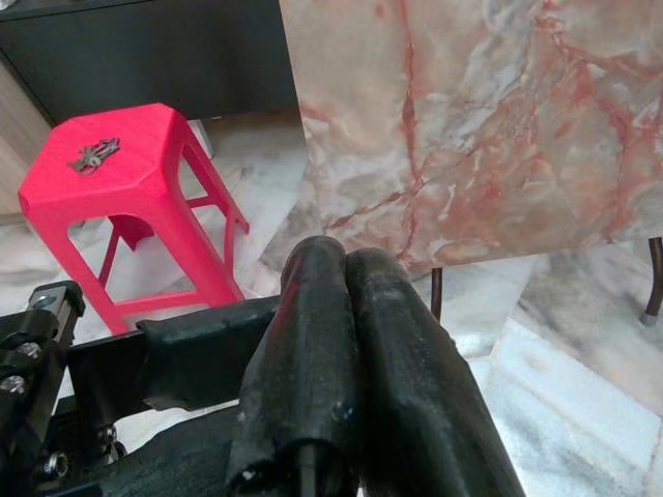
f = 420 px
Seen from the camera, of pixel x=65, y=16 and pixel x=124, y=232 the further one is pixel x=124, y=232.
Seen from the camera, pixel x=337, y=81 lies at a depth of 505mm.
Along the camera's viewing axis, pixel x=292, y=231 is 1158mm out.
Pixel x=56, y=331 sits 121mm from the camera.
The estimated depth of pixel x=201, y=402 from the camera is 124mm.
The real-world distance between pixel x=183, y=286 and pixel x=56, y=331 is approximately 1034mm.
